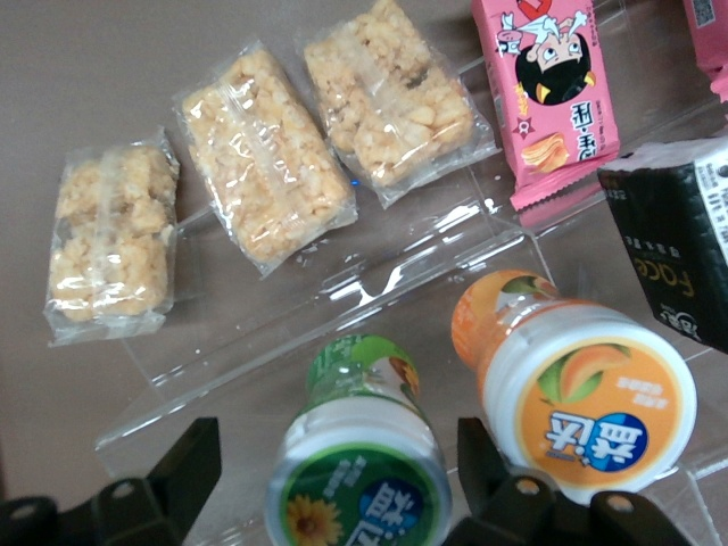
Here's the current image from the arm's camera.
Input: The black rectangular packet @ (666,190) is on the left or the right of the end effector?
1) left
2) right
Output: 2) right
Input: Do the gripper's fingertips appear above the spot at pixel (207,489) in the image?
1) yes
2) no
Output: 1) yes
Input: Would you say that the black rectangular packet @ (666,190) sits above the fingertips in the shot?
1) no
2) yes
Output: 2) yes
